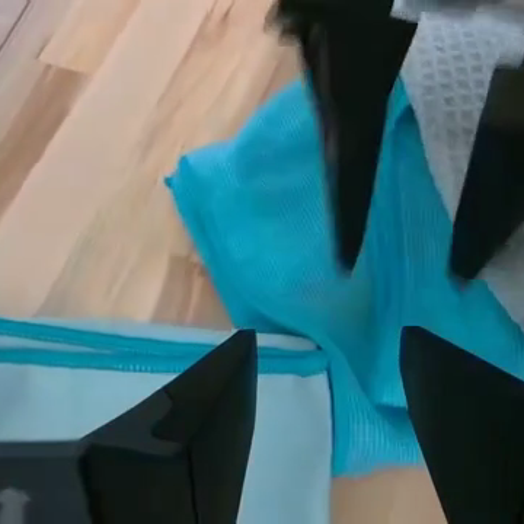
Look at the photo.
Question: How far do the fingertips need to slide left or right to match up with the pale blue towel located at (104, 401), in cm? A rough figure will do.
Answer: left 9

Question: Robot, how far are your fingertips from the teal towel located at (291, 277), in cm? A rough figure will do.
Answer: 11

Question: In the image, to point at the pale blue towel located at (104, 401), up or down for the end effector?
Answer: down

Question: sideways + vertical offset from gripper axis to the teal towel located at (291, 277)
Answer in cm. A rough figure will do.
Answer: left 1 / down 2

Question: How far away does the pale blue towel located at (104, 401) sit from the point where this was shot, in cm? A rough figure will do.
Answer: 20

